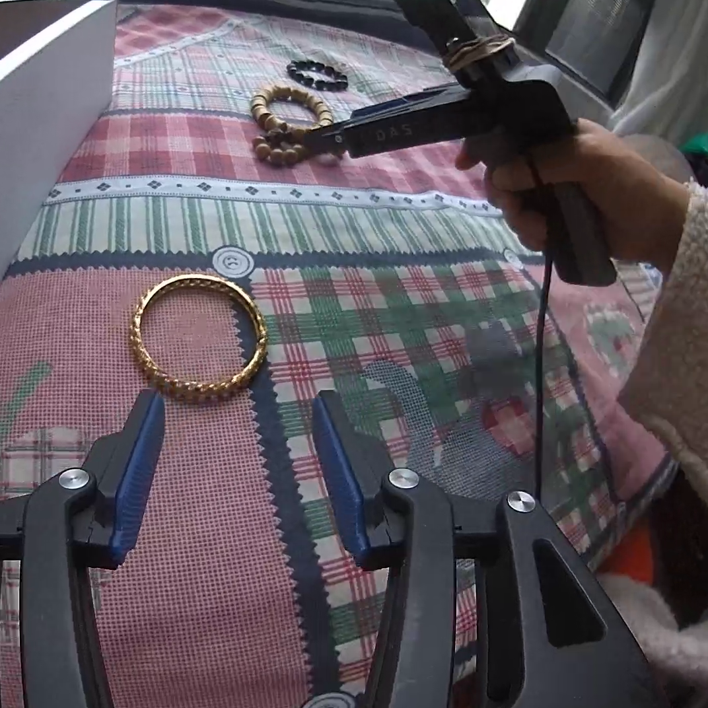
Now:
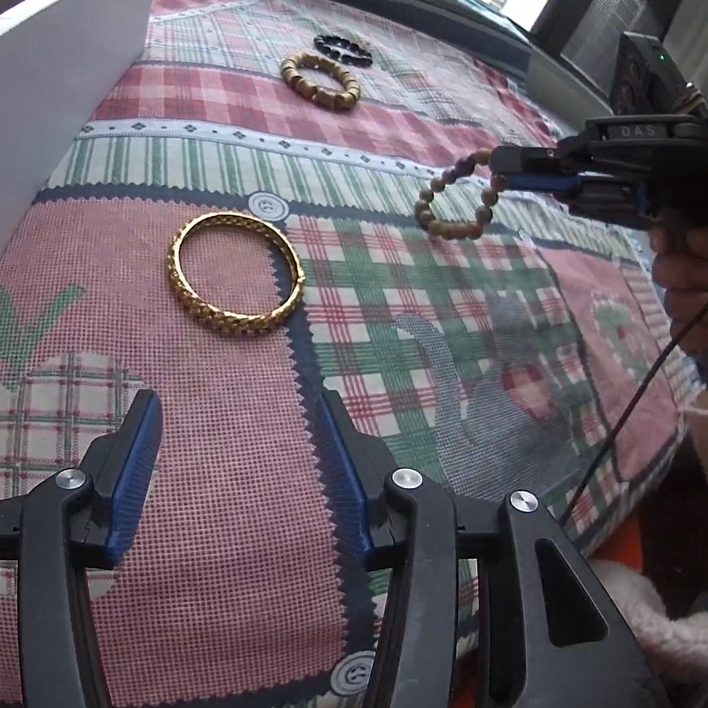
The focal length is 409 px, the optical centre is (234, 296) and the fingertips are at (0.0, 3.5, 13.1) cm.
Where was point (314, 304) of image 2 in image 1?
[279, 362]
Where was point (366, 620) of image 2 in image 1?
[330, 666]
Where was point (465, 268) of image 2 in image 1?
[444, 303]
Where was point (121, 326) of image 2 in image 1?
[88, 400]
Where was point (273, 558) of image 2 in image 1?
[236, 612]
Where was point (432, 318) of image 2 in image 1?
[405, 362]
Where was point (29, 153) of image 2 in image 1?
[1, 223]
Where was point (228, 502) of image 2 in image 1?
[192, 563]
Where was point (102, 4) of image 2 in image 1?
[65, 58]
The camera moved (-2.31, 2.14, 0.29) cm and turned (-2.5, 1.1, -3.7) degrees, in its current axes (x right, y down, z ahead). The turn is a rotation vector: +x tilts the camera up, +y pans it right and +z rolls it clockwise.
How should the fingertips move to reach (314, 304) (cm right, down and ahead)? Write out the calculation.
Same point in image 1: (279, 362)
Lens distortion: small
Without the rotation = (279, 362) rotated by (2.5, -1.1, 3.7) degrees = (267, 346)
Shift in x = 267 − 314 = -47 px
Pixels from centre = 267 − 234 = 33 px
Depth = (focal length × move right − pixels from centre × move ahead) / shift = (409 × (-2.31) − 33 × 0.29) / (-47) = (-944.79 − 9.57) / (-47) = -954.36 / (-47) = 20.3 cm
Right of the camera = (x − centre x) × depth / focal length = (314 − 234) × 20.3 / 409 = 4.0 cm
Down from the camera = (y − centre y) × depth / focal length = (304 − 296) × 20.3 / 409 = 0.4 cm
From the fingertips = (right, down, depth) − fingertips = (4.0, 0.4, 20.3) − (0.0, 3.5, 13.1) = (4.0, -3.1, 7.2) cm
If I closed now, would that point be between the fingertips? no
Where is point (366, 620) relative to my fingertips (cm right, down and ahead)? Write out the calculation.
Same point in image 1: (330, 666)
Lens distortion: too large to triangulate
Depth by eye ≈ 11.1 cm
Right of the camera ≈ 4.9 cm
Down from the camera ≈ 12.1 cm
From the fingertips = (right, down, depth) − fingertips = (4.9, 12.1, 11.1) − (0.0, 3.5, 13.1) = (4.9, 8.6, -2.0) cm
If I closed now, would that point be between the fingertips? no
